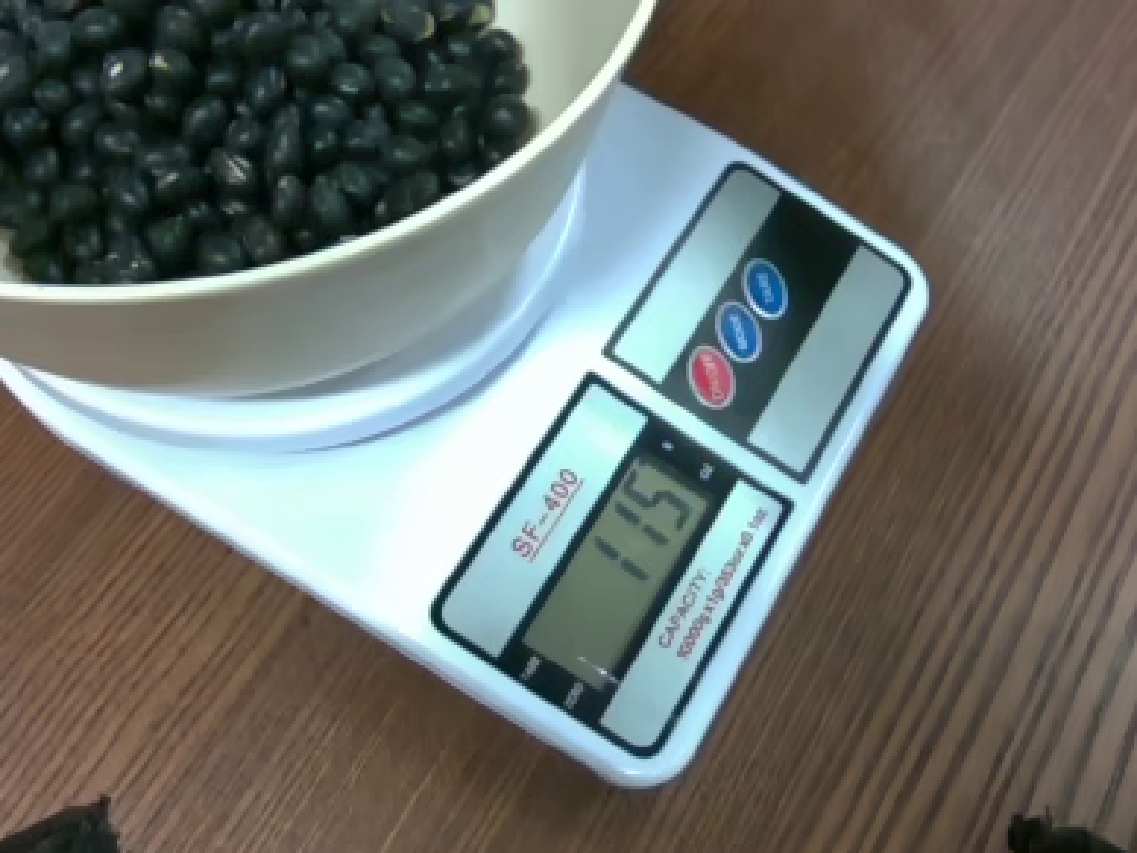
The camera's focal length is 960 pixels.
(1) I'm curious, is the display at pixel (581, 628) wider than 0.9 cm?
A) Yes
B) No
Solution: A) Yes
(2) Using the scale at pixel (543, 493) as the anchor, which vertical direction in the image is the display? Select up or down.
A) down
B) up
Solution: A) down
